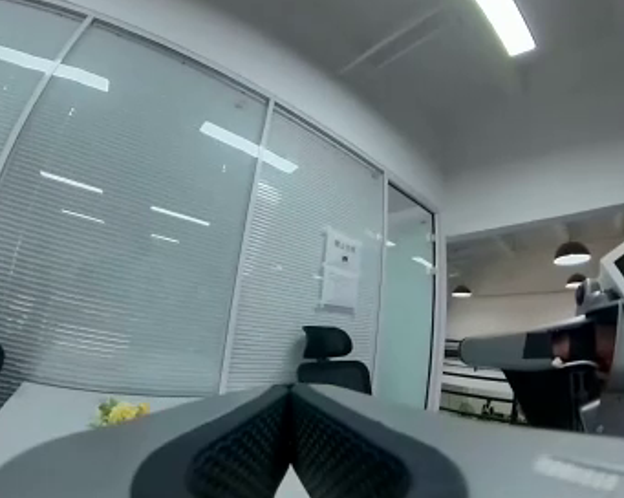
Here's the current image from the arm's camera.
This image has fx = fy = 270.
[INFO] pixel (473, 363) camera depth: 0.20 metres
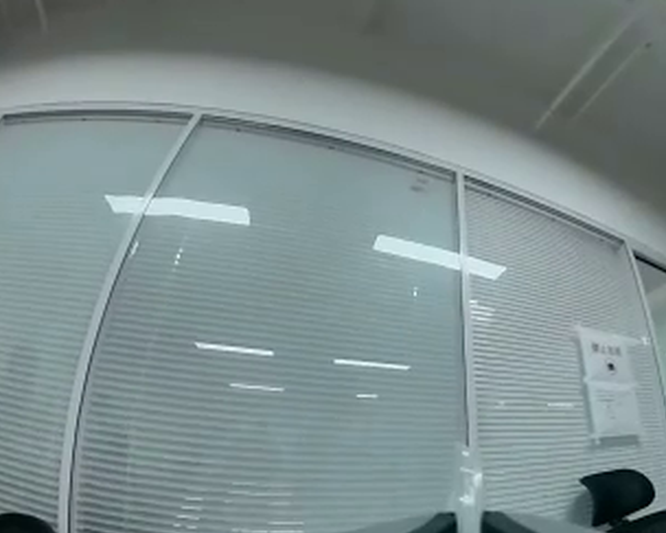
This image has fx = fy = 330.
[INFO] pixel (185, 523) camera depth: 0.67 metres
